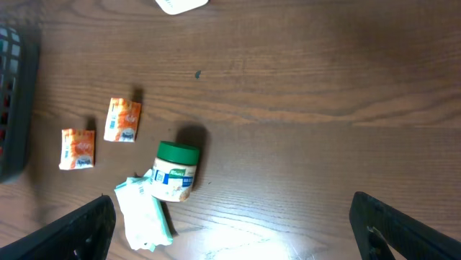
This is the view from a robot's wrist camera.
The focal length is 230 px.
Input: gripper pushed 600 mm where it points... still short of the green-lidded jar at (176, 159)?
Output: no
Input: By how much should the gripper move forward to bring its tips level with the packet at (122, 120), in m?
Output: I'd say 0.301 m.
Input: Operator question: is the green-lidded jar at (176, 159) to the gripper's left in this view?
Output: yes
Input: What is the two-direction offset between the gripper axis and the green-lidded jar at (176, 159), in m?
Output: You'd move 0.078 m left and 0.116 m down.
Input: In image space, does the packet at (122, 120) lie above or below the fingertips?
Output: In the 2D image, the packet at (122, 120) is above the fingertips.
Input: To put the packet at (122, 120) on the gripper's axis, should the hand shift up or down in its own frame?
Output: The gripper should go down.
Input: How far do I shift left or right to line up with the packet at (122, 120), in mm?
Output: It comes to 185 mm left.
